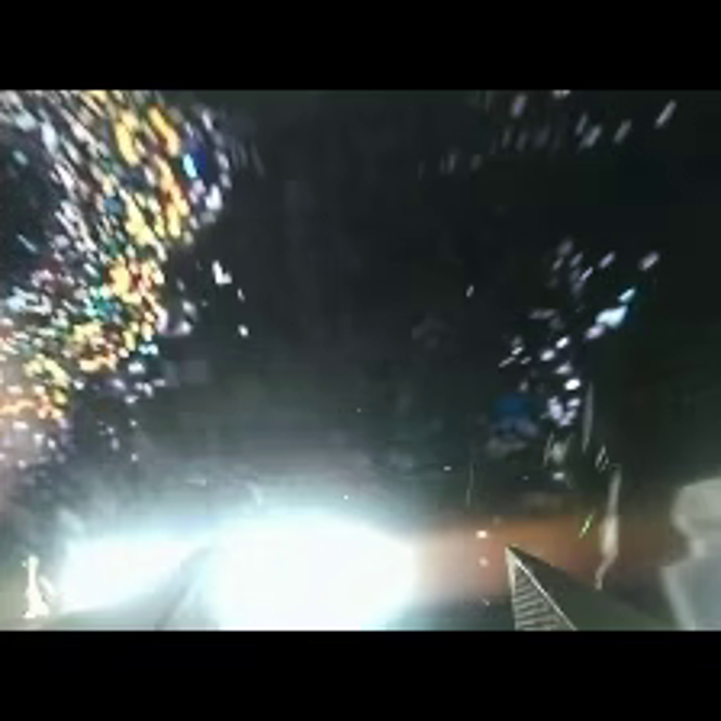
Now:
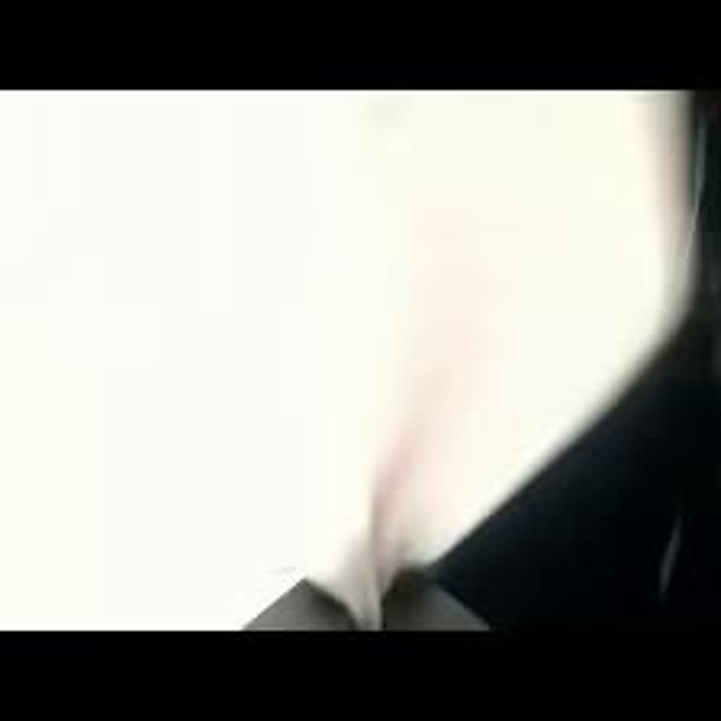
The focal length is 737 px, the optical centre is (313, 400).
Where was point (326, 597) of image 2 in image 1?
on the gripper
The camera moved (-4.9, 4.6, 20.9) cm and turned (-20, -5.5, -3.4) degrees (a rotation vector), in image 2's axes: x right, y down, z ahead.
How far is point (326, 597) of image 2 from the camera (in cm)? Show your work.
Match in image 1: it moves with the camera, so can't triangulate
Depth by eye ≈ 12.8 cm
